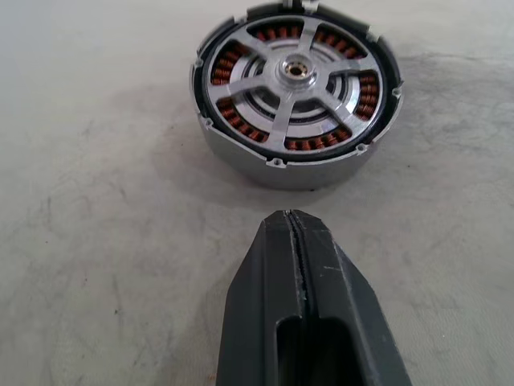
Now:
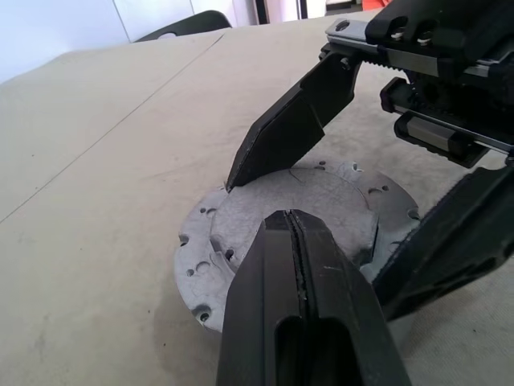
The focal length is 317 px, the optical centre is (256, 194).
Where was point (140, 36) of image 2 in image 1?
out of view
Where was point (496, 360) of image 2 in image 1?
[411, 179]
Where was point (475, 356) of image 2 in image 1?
[397, 176]
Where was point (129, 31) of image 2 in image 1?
out of view
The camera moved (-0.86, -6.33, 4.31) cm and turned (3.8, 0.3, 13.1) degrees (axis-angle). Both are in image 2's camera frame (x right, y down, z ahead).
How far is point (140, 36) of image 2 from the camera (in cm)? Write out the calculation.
Match in image 1: out of view, so can't triangulate
Depth ≈ 82.4 cm
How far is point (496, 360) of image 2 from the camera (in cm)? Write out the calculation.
Match in image 1: (411, 179)
Lens distortion: small
Without the rotation = (411, 179) rotated by (-3.8, -0.3, -13.1) degrees = (403, 166)
Disparity in y = 166 - 360 = -194 px
Pixels from centre = 166 - 194 = -28 px
Depth = (focal length · move down - pixels from centre · move ahead) / disparity = (317 · (-6.33) - (-28) · 4.31) / (-194) = (-2006.61 - (-120.68)) / (-194) = -1885.93 / (-194) = 9.7 cm
